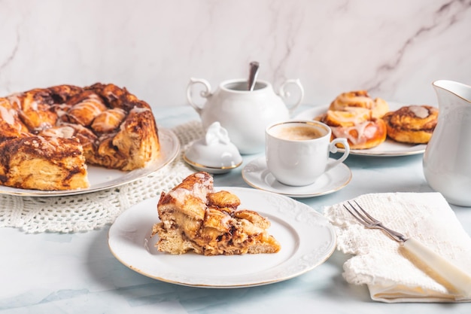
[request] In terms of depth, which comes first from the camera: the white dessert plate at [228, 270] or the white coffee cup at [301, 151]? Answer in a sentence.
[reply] The nearer one is the white dessert plate.
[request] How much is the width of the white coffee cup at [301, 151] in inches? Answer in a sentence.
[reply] I'd say 2.7 inches.
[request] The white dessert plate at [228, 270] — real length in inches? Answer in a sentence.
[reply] I make the white dessert plate at [228, 270] about 8.0 inches.
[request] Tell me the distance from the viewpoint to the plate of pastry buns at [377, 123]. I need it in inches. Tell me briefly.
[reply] Estimated at 38.7 inches.
